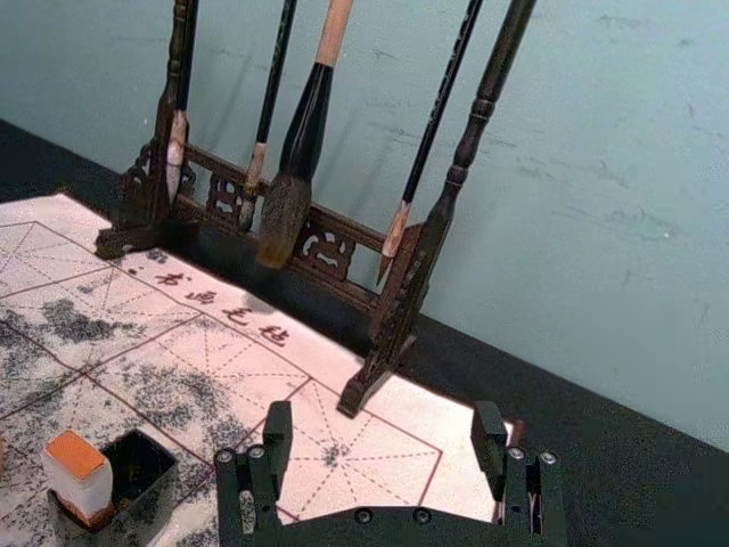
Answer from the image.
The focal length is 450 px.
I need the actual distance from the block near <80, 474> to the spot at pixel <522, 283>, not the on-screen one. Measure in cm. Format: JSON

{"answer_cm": 36.2}

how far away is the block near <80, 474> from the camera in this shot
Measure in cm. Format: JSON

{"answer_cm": 13.7}

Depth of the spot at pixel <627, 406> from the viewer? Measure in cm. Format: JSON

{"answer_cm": 40.2}

